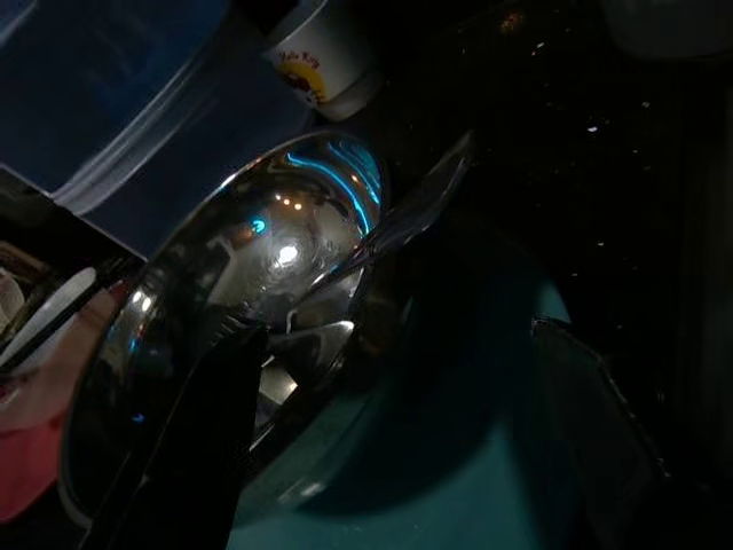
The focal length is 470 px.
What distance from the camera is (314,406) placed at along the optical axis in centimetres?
11.8

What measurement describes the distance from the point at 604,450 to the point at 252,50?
0.411 meters

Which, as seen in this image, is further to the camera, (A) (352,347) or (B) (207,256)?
(B) (207,256)

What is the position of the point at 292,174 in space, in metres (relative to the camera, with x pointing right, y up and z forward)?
(-0.035, 0.045, 0.223)

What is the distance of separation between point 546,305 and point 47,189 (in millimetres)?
399

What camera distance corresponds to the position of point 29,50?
1.084 feet

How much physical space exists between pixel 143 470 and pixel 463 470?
11.0 cm

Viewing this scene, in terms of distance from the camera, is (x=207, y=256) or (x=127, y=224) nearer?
(x=207, y=256)

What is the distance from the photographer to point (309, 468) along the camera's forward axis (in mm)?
127

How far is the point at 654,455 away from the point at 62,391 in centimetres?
41.9

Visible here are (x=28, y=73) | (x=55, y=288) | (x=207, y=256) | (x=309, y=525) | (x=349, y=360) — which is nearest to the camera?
(x=349, y=360)

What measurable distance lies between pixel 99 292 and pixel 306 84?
24.8cm

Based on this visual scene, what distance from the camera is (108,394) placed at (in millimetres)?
202

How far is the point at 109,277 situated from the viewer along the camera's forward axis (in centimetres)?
41.6

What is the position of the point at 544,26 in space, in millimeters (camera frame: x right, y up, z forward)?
(123, 164, 313)

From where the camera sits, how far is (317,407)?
118 mm

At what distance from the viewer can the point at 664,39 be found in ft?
0.692

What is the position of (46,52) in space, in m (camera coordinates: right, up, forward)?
(-0.232, 0.157, 0.337)

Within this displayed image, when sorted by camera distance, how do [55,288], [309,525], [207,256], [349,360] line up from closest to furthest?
[349,360] < [309,525] < [207,256] < [55,288]

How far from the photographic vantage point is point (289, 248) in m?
0.230

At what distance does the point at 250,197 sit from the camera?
237 millimetres

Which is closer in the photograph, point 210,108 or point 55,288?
point 210,108

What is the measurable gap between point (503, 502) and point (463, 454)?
2.0cm
